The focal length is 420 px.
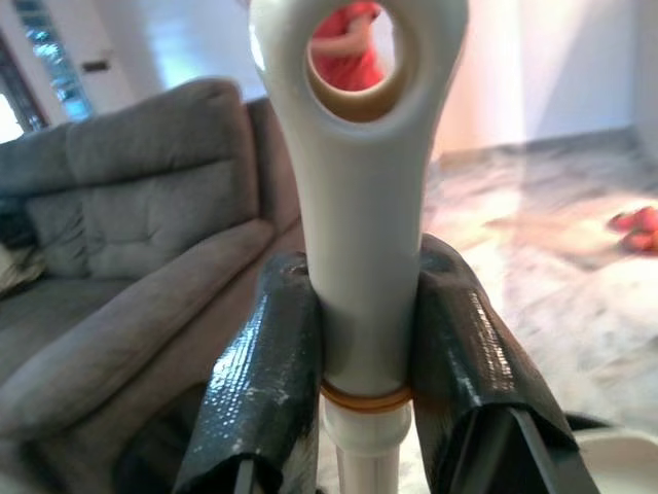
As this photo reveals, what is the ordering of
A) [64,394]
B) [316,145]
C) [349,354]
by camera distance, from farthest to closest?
1. [64,394]
2. [349,354]
3. [316,145]

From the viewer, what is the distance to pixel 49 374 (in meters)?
0.747

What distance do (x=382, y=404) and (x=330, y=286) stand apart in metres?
0.033

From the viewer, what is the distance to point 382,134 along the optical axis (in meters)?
0.059

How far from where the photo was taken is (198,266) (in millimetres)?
944

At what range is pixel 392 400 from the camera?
90 mm

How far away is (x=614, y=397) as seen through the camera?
3.145ft

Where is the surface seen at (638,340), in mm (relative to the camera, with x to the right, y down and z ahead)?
(811, 254, 1107)

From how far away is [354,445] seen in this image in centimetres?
10.1

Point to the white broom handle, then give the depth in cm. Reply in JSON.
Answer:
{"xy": [359, 196], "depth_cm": 6.4}

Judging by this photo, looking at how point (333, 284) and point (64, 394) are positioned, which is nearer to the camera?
point (333, 284)

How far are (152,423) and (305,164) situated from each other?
2.848 feet

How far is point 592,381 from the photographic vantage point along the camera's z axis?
1023mm

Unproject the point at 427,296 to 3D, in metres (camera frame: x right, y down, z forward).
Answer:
(0.017, 0.010, 0.077)

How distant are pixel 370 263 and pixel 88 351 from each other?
84.6 cm

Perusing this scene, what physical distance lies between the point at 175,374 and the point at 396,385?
836mm

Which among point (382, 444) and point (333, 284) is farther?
point (382, 444)

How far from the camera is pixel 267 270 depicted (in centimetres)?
9.3
